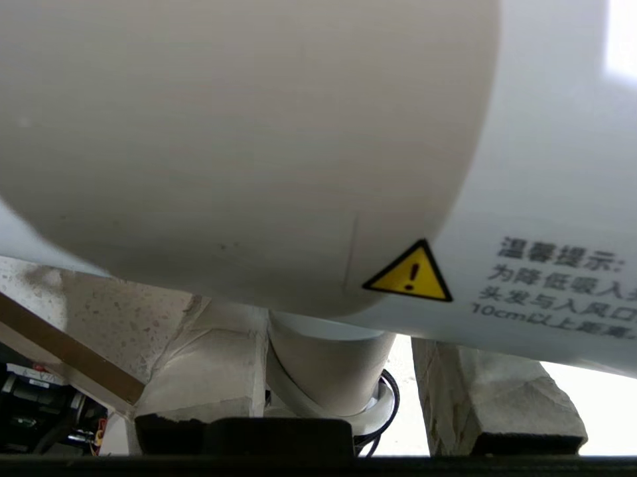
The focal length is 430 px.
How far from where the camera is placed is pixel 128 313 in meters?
0.253

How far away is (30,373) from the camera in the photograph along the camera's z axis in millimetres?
784

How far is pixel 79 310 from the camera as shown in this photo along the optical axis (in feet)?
0.817

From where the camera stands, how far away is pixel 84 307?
9.80 inches
